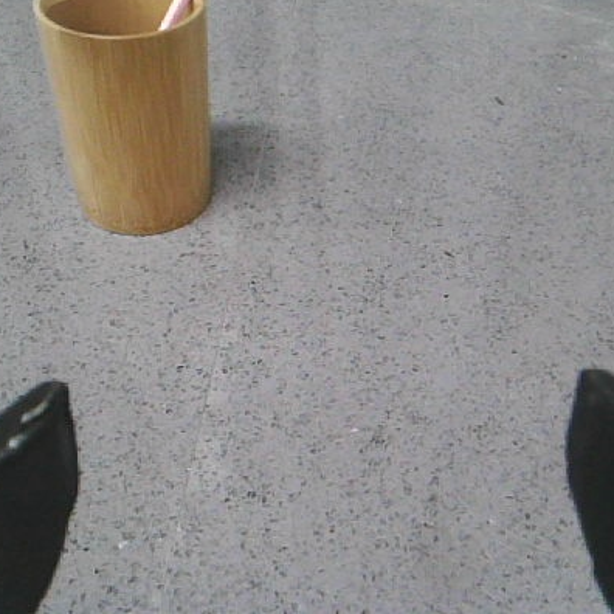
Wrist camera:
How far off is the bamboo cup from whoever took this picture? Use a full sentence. Along the camera's viewing axis, the bamboo cup is 14.4 inches out.
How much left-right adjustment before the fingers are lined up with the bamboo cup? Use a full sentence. In the left-right direction, the bamboo cup is displaced from the claw by 3.8 inches left.
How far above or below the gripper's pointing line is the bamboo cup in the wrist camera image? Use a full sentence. On the wrist cam picture, the bamboo cup is away from where the fingers aim, vertically, by 0.2 inches up.
